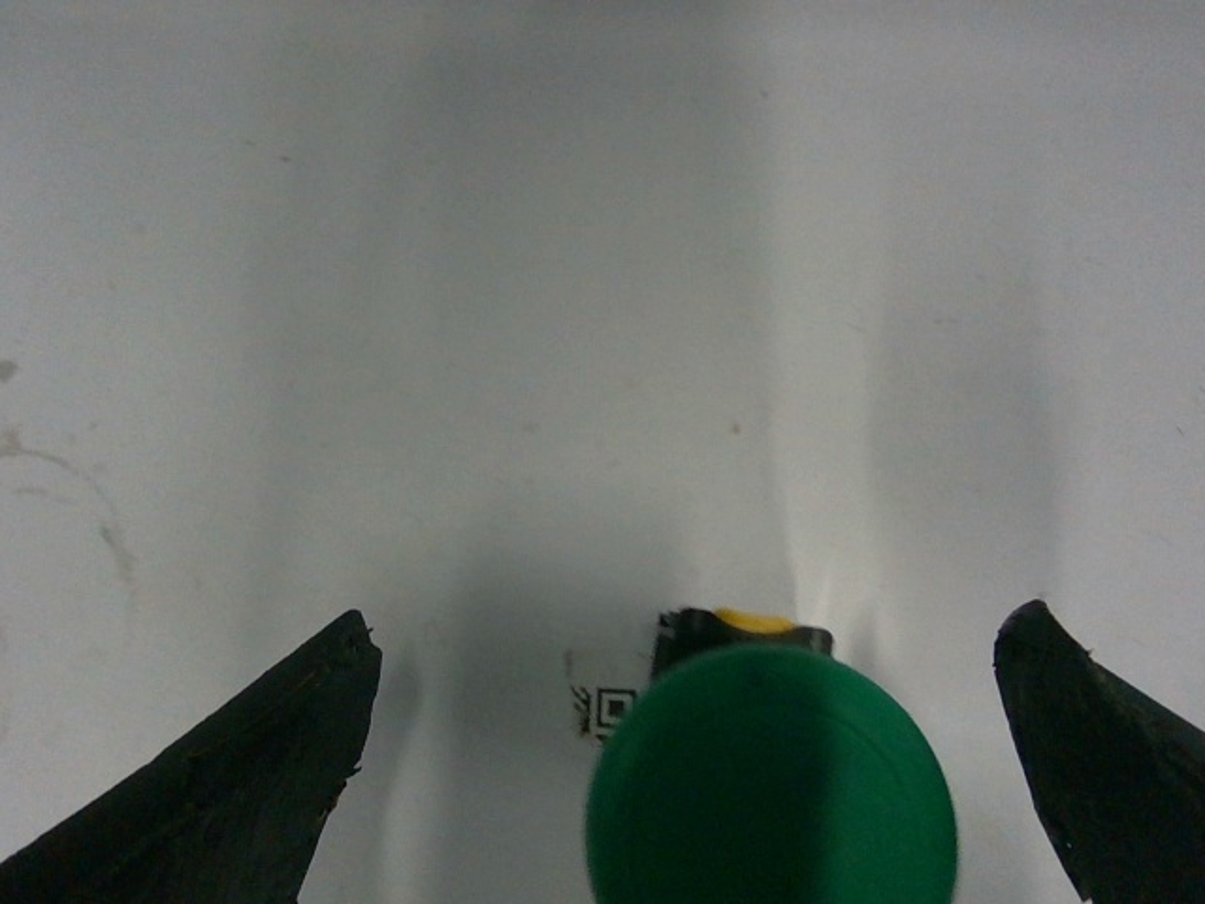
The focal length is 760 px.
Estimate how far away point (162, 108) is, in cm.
18.0
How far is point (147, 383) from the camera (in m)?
0.168
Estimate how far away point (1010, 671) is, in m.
0.096
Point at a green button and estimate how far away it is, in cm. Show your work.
Position in the image: (767, 776)
Edges: (595, 774), (940, 774)
Span in the image = 940 - 595 = 345 px
Actual span ~ 3.6 cm
Depth = focal length * actual span / span in the image = 760 * 3.6 / 345 = 7.9 cm
